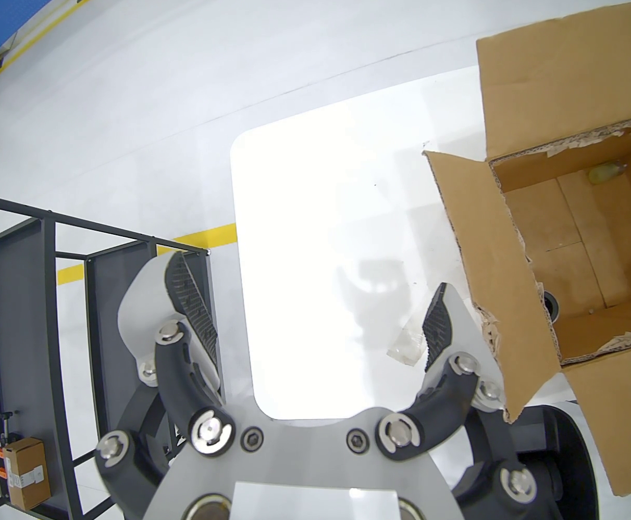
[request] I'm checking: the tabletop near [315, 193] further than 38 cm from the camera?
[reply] yes
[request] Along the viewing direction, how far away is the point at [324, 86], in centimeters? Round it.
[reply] roughly 122 cm
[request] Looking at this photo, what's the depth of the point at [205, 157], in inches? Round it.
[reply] roughly 51 in
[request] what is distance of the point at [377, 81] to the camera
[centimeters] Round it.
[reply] roughly 117 cm
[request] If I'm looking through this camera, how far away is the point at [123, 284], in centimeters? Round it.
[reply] roughly 92 cm
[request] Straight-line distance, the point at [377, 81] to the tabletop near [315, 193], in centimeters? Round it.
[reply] roughly 102 cm
